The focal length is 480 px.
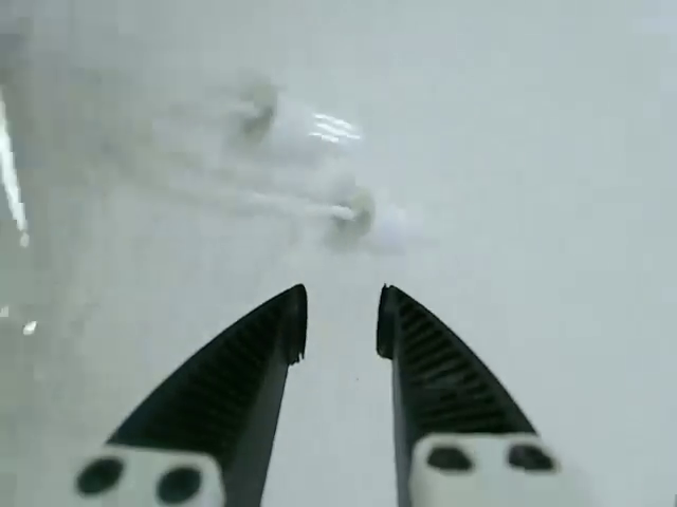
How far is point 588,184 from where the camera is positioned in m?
0.30

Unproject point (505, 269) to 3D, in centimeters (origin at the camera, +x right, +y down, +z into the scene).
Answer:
(9.0, 0.9, 27.4)

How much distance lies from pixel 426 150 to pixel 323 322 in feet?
0.34

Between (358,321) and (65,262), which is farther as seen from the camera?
(358,321)

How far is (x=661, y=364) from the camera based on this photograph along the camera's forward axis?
0.34m

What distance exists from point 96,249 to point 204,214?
42 mm

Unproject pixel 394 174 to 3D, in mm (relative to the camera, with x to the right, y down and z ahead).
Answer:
(22, -40, 238)

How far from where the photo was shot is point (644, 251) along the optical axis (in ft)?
1.09

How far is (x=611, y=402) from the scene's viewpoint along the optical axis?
320 millimetres

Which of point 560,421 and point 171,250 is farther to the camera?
point 560,421

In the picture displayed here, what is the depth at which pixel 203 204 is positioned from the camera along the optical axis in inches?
7.79

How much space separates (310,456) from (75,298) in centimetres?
12.4

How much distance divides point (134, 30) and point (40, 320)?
116 millimetres

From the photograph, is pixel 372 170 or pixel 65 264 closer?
pixel 65 264

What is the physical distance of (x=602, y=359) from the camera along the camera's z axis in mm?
315

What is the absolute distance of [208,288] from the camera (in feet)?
0.66

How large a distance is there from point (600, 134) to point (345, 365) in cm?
22.1

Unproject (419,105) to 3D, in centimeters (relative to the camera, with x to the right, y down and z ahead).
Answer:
(3.6, -7.6, 24.2)

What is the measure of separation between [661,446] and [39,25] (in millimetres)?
441

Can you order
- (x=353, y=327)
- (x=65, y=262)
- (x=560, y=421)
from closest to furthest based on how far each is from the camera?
(x=65, y=262), (x=353, y=327), (x=560, y=421)

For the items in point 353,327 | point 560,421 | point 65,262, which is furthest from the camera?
point 560,421

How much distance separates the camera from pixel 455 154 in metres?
0.25

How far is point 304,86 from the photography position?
21.5cm
